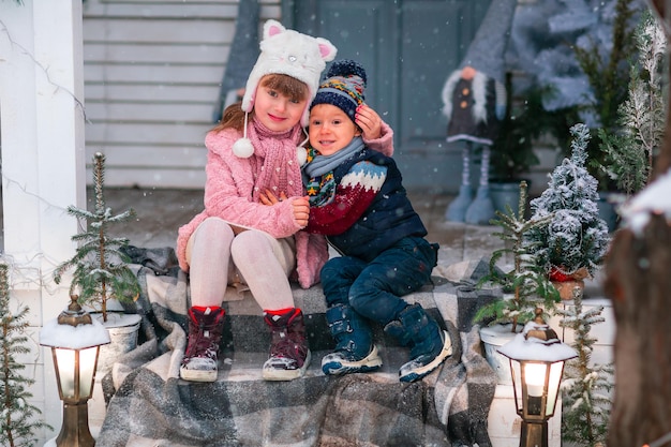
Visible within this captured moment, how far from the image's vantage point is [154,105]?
25.9 ft

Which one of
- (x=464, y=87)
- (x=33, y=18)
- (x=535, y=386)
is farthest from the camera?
(x=464, y=87)

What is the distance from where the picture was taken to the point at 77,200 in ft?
14.0

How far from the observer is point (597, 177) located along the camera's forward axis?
21.4 feet

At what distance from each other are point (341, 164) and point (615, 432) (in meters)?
2.35

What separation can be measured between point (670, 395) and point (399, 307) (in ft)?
6.93

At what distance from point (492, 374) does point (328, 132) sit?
1.21 meters

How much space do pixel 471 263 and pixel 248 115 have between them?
1279 mm

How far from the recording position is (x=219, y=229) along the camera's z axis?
3926 mm

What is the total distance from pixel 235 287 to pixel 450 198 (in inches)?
143

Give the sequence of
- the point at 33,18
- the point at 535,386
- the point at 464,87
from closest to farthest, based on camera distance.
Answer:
the point at 535,386
the point at 33,18
the point at 464,87

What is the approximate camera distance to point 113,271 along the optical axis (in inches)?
161

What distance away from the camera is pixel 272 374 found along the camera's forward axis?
12.5ft

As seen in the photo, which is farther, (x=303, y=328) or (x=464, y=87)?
(x=464, y=87)

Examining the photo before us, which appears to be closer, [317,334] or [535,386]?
[535,386]

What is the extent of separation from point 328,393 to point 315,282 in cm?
63

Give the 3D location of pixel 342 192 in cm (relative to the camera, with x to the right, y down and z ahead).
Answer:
(3, -13, 404)

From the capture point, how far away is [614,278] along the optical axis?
5.78 feet

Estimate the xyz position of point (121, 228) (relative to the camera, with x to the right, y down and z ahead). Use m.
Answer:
(-1.38, 0.03, 6.24)

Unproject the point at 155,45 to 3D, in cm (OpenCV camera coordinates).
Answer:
(-145, -143, 781)

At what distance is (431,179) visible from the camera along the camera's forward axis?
304 inches

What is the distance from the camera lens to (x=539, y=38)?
7.30 metres
